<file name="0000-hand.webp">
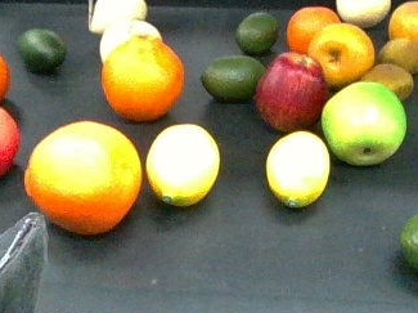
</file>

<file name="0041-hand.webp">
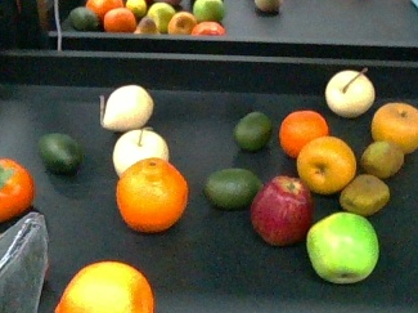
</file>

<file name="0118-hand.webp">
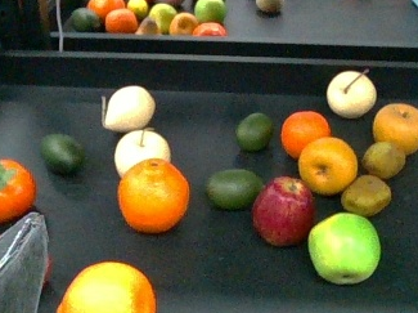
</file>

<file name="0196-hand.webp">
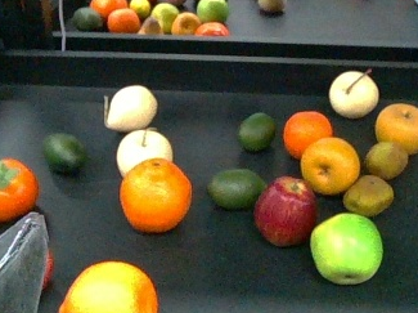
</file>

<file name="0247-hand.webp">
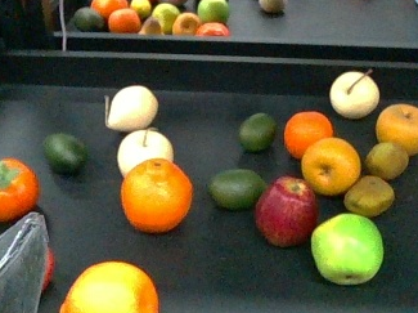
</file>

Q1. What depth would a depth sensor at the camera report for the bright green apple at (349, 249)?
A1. From the viewpoint of this photo, the bright green apple at (349, 249) is 586 millimeters away.

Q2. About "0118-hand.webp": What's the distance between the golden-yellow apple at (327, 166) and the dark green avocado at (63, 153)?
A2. Between the golden-yellow apple at (327, 166) and the dark green avocado at (63, 153), the distance is 394 millimeters.

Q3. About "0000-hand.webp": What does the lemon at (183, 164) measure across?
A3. The lemon at (183, 164) measures 71 millimeters across.

